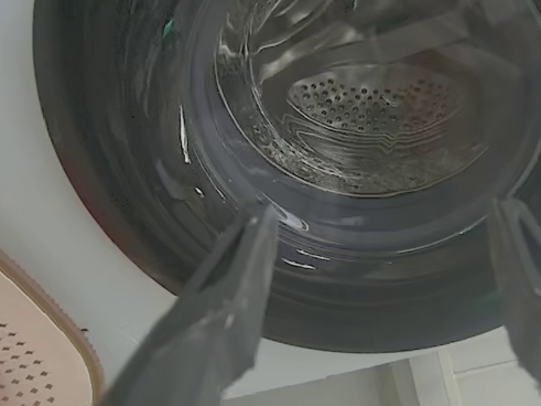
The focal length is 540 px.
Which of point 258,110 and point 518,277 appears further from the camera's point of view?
point 258,110

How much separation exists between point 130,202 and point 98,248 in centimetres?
10.5

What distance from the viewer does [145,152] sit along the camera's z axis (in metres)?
0.48

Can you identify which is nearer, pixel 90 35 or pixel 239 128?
pixel 90 35

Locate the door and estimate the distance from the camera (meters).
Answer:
(363, 66), 0.481 meters

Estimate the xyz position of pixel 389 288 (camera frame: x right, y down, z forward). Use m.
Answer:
(0.113, 0.083, 0.519)

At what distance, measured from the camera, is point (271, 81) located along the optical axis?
0.51 meters

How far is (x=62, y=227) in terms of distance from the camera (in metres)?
0.57

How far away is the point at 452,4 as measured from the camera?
41.9 cm

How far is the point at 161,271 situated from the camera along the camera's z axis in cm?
52.9

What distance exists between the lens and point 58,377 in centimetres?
58.4

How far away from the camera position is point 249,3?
463 millimetres

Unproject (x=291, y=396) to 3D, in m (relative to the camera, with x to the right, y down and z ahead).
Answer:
(0.047, 0.430, 1.239)

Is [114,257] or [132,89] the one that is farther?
[114,257]

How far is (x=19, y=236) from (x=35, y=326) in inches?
3.53

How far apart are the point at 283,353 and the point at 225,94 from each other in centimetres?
29.6

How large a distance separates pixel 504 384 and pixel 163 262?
1.68 m

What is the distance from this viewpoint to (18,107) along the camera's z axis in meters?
0.51
